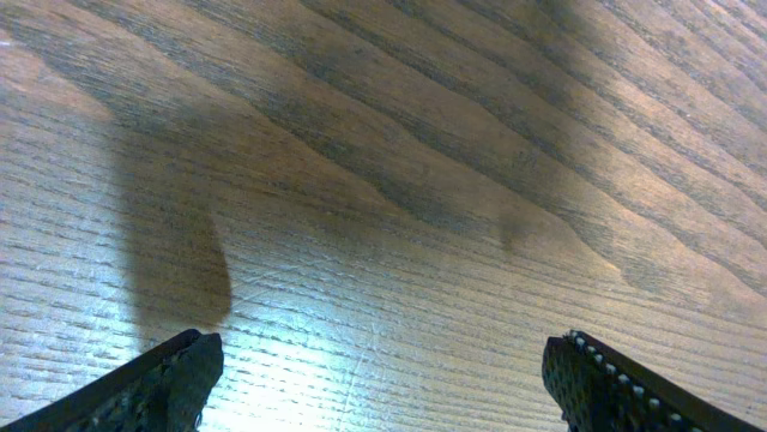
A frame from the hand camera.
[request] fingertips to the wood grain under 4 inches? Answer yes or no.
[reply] Yes
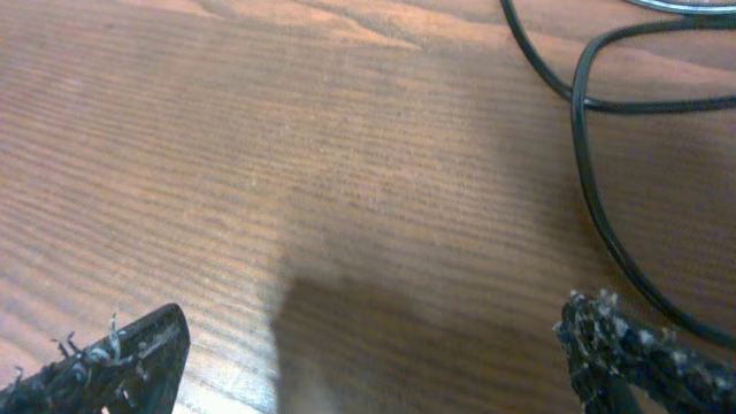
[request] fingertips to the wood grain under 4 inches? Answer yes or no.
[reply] Yes
